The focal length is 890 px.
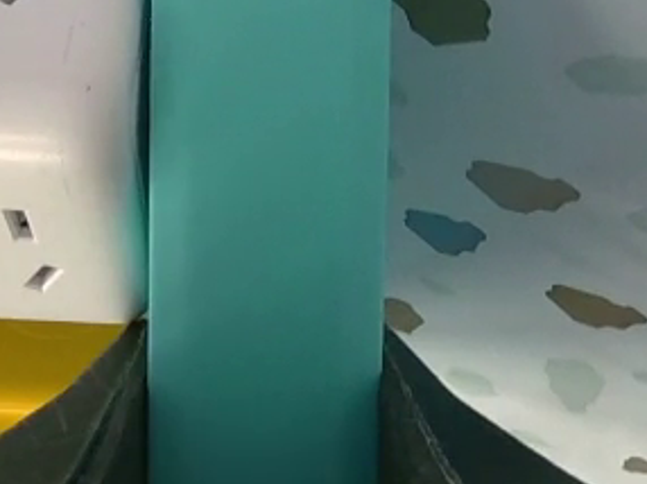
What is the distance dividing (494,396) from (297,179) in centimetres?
12.6

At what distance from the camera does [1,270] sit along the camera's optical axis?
12.4 cm

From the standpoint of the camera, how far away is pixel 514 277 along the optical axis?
0.587 ft

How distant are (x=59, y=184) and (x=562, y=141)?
80mm

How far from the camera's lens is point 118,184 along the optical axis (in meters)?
0.11

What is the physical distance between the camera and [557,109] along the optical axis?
0.14m

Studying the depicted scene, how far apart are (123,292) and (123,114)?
3.2 centimetres

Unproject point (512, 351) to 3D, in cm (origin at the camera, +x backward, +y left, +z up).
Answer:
(-20.0, -4.2, -2.4)

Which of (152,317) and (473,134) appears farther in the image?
(473,134)

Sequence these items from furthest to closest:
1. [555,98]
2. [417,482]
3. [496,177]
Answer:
[496,177], [555,98], [417,482]

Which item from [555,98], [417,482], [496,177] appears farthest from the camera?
[496,177]

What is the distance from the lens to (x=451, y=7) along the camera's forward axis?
0.448ft

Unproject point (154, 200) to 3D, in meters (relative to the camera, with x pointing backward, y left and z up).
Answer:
(-0.112, 0.021, 0.005)

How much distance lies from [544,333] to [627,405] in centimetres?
2.4

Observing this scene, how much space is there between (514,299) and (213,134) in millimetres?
94

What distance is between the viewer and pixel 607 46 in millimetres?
126

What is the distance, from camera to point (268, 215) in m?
0.11

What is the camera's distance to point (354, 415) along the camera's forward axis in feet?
0.37

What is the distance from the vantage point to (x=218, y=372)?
0.371 ft

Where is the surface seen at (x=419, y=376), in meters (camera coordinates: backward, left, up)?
(-0.122, -0.013, -0.018)

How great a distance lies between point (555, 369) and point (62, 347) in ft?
0.34

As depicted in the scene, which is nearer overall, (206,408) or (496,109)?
(206,408)

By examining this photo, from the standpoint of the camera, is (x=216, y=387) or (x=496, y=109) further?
(x=496, y=109)
